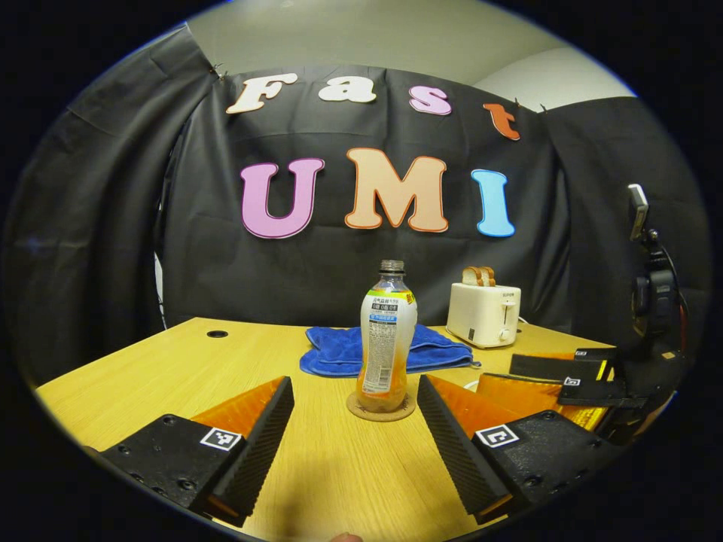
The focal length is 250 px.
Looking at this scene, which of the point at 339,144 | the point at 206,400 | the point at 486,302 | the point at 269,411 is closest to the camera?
the point at 269,411

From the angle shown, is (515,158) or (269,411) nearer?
(269,411)

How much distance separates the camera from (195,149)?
55.7 centimetres

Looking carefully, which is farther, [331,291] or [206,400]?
[331,291]

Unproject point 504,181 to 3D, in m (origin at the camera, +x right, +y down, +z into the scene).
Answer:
(0.562, -0.401, 0.759)

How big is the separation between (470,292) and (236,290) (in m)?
0.643

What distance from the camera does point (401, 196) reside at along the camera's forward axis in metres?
0.724

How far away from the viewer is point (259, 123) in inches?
26.06

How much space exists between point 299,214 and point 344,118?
44.6cm

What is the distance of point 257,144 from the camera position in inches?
26.21

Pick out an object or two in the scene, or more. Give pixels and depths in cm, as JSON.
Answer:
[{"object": "wooden table", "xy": [175, 369], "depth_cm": 27.0}, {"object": "white toaster", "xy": [483, 314], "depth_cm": 47.6}, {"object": "folded blue towel", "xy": [335, 352], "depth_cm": 38.1}, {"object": "round cork coaster", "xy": [357, 409], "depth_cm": 24.0}]

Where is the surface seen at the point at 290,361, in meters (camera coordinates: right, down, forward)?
(-0.127, 0.184, 0.389)

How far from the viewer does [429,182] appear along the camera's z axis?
0.734 metres

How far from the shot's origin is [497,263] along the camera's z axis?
29.83 inches

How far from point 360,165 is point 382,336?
66.8cm

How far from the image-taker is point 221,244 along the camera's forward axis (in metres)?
0.629

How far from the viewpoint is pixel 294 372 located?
34.4 cm

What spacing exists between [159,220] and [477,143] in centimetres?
115.0
